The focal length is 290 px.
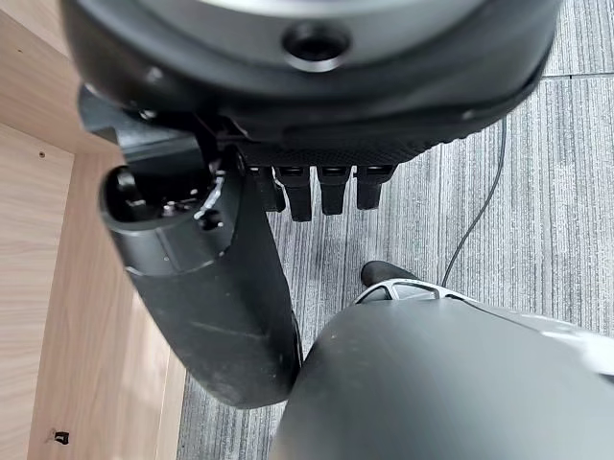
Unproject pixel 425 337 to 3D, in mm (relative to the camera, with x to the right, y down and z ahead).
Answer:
(31, 26, 76)

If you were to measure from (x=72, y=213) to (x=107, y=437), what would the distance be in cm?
34.9

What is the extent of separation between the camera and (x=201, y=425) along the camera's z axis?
465 millimetres

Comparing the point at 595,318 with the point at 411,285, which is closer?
the point at 411,285

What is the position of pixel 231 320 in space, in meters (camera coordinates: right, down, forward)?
(-0.017, 0.018, 0.065)

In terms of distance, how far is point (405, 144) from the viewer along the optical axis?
2.59 inches

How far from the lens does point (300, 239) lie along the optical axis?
1.684ft

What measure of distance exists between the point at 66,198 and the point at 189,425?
42.7 cm

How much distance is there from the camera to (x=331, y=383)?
0.248 feet

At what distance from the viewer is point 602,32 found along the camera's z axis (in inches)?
17.78

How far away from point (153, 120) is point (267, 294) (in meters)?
0.043

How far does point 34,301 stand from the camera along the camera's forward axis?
1.439 feet

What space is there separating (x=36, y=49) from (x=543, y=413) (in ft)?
1.233

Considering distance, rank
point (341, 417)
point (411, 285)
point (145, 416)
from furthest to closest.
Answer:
point (145, 416) > point (411, 285) > point (341, 417)

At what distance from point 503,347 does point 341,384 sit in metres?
0.038

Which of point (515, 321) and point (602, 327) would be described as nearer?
point (515, 321)

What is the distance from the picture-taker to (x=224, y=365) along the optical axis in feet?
0.249

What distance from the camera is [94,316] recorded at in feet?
1.448

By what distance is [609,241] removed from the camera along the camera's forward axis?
0.430 meters

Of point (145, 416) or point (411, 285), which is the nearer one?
point (411, 285)

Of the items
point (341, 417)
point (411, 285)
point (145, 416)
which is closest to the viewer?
point (341, 417)

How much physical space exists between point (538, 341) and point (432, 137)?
54 millimetres

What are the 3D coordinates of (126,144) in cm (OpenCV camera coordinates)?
(-3.1, -1.7, 5.0)
